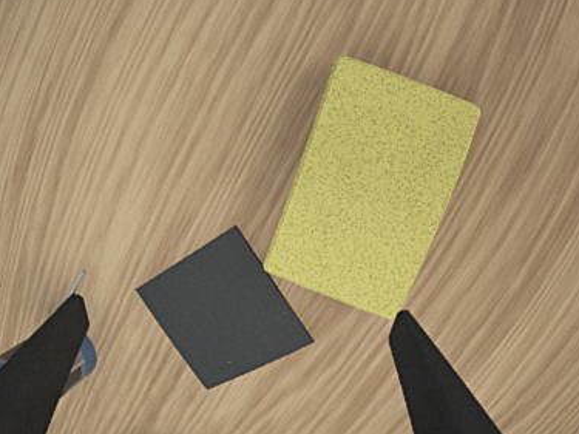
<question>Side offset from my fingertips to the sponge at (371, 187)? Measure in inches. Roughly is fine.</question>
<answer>2 inches to the right</answer>
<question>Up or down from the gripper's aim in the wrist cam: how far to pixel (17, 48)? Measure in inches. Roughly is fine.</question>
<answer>3 inches up</answer>
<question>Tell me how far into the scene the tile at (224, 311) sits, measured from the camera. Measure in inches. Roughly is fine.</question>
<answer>Approx. 10 inches</answer>
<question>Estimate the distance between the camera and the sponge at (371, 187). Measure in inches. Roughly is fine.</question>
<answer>Approx. 7 inches</answer>
